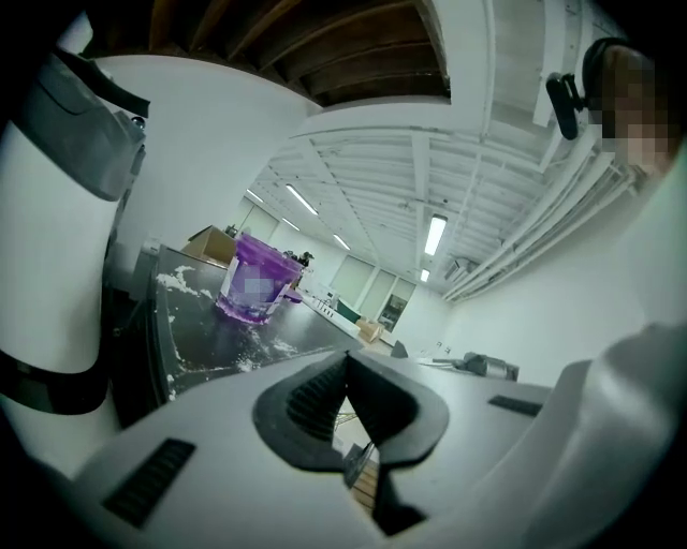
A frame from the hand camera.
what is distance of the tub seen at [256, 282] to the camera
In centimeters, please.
29.9 cm
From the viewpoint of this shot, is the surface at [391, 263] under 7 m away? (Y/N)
Y
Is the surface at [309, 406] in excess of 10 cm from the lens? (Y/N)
N
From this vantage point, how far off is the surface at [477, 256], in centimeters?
245.1 cm
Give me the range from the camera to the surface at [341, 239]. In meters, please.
4.539 m
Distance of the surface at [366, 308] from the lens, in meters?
4.501 m
